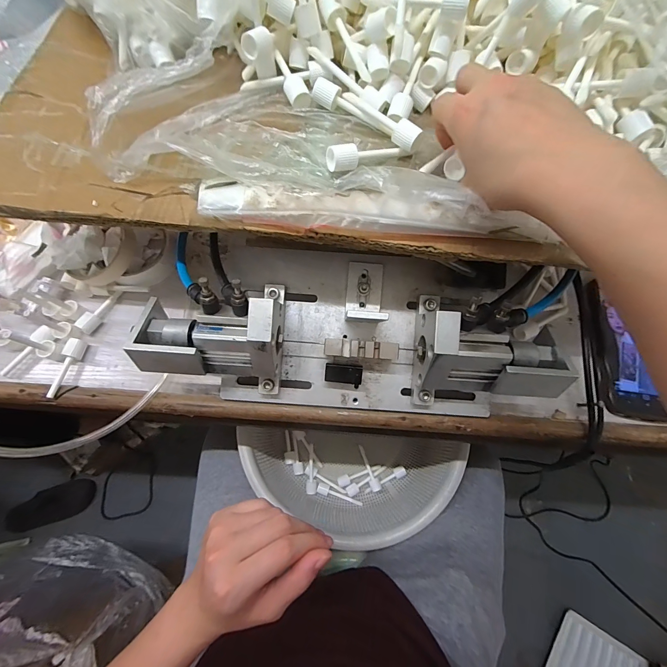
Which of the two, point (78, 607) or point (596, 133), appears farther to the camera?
point (78, 607)

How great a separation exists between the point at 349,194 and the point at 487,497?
0.494 m

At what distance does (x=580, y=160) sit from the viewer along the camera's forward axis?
0.163m

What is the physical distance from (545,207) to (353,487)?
1.728 feet

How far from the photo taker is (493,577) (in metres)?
0.430

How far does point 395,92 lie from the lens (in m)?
0.279

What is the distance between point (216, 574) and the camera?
0.214 m

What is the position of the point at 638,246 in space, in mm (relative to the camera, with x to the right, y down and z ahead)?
(141, -40, 149)

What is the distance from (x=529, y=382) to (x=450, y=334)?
0.293ft

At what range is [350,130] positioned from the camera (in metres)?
0.275

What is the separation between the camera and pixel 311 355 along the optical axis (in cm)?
33.4

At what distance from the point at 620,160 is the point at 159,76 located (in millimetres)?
300

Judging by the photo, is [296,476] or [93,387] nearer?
[93,387]

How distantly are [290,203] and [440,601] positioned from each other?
46.8 cm

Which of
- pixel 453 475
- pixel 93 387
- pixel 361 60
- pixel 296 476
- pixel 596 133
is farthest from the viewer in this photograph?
pixel 296 476

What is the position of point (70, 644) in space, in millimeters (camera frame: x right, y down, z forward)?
(-384, 454, 469)

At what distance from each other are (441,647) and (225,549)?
0.310 m

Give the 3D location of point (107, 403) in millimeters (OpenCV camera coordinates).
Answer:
(-239, 74, 339)

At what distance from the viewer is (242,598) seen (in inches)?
8.27

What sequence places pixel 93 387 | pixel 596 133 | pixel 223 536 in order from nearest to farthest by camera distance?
pixel 596 133, pixel 223 536, pixel 93 387

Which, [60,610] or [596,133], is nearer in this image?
[596,133]

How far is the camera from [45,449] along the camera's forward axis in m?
0.306

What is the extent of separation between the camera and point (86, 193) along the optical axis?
262 millimetres
